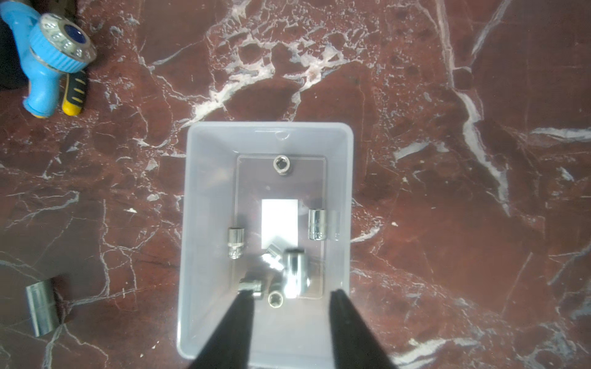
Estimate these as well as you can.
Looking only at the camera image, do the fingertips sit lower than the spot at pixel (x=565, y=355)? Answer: no
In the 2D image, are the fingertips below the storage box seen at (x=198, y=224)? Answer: yes
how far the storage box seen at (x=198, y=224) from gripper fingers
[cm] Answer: 8.9
